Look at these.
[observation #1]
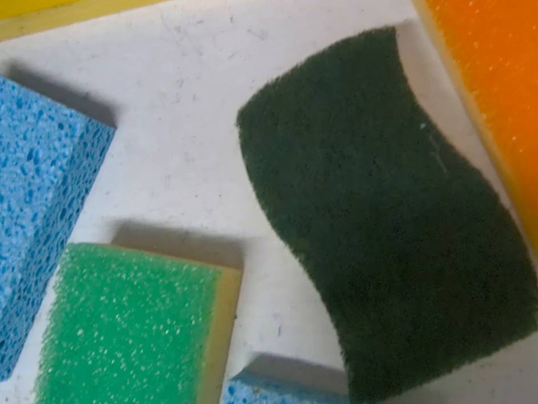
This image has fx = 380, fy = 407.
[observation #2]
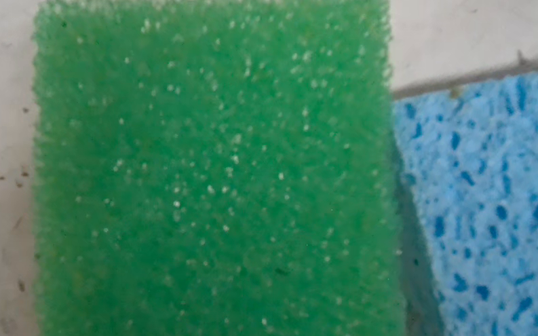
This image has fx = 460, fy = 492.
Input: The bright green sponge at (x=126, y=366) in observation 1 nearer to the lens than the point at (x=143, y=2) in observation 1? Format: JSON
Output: {"answer": true}
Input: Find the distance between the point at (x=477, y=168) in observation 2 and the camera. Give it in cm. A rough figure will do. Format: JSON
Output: {"answer_cm": 10}
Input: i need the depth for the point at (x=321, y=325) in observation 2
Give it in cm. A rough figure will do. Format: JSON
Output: {"answer_cm": 8}
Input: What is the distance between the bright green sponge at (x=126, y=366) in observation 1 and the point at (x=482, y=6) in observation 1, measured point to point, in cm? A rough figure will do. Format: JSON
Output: {"answer_cm": 18}
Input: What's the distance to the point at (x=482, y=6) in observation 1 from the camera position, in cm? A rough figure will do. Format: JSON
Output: {"answer_cm": 12}
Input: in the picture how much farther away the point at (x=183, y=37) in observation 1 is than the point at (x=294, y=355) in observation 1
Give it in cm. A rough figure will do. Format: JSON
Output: {"answer_cm": 4}
